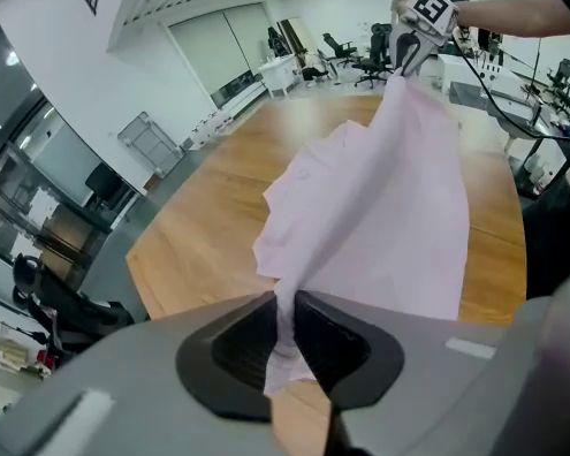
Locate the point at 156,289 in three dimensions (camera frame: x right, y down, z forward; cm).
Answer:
(-34.2, 17.4, 39.4)

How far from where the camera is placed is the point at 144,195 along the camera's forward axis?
262.2 centimetres

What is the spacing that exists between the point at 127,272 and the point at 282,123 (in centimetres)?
254.3

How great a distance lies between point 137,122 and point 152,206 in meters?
1.476

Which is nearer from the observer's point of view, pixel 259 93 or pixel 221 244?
pixel 221 244

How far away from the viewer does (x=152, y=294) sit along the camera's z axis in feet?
1.279

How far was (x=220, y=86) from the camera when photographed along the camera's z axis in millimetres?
3090

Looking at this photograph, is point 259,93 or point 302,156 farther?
point 259,93

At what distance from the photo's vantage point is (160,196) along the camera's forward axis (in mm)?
2378

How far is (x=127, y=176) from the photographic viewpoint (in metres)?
2.260

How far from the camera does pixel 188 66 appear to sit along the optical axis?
7.285 feet

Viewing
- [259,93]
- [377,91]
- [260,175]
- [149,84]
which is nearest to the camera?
[260,175]

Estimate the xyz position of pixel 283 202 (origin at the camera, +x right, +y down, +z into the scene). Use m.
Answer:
(-0.003, -0.057, 0.381)

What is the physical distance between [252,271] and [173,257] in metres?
0.262

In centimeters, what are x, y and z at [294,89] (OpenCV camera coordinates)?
(24.7, -339.3, 347.8)

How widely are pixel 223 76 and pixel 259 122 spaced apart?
13.343ft

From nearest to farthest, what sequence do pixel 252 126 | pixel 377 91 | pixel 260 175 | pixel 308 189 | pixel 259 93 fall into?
pixel 308 189 < pixel 260 175 < pixel 252 126 < pixel 377 91 < pixel 259 93

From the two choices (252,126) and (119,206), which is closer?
(252,126)

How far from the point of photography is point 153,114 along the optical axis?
7.224 feet

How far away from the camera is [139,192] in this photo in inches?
100.16

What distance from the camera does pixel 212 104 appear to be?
3.011 m

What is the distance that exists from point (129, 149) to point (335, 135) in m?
3.353

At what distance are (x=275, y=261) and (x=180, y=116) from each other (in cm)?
371.5
